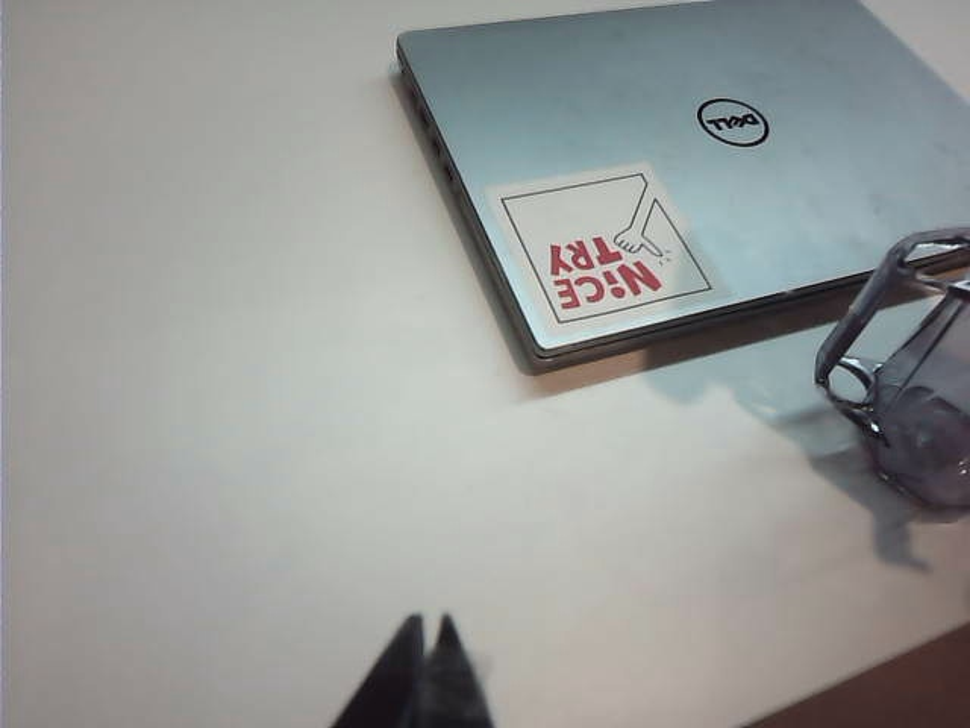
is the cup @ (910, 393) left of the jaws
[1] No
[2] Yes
[1] No
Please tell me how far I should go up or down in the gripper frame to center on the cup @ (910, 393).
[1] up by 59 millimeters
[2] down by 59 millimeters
[2] down by 59 millimeters
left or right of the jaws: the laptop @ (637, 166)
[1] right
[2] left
[1] right
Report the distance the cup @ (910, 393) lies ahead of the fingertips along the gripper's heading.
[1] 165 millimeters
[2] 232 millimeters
[1] 165 millimeters
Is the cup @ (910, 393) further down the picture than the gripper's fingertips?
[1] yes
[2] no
[2] no
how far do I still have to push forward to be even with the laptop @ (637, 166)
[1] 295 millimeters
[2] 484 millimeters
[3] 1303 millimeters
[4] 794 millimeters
[1] 295 millimeters
